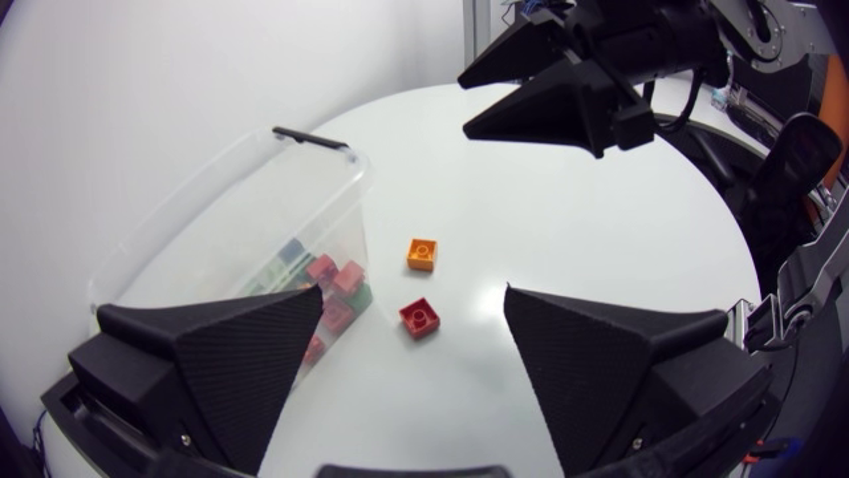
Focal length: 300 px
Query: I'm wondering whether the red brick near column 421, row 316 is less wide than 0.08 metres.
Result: Yes
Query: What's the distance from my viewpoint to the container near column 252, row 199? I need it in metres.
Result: I'd say 0.319 metres.
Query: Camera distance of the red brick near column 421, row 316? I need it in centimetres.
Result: Looks like 30.9 centimetres.
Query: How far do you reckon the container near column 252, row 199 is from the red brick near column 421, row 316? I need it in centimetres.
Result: roughly 23.5 centimetres
